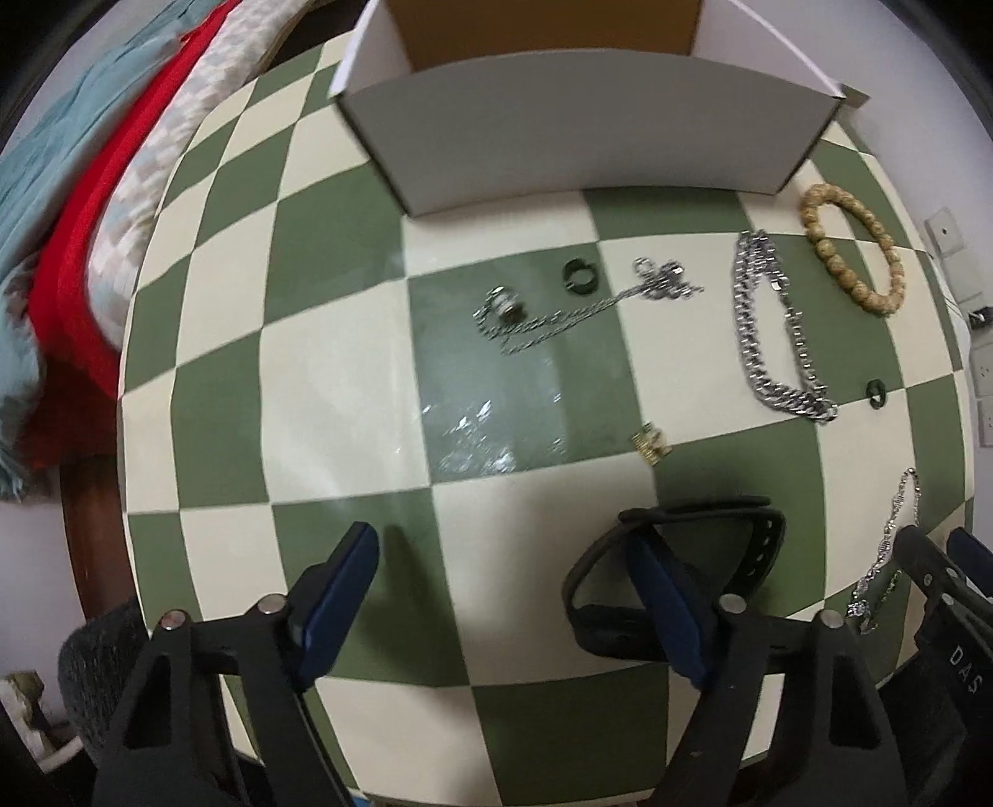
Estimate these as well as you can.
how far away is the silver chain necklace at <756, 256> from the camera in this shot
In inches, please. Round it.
5
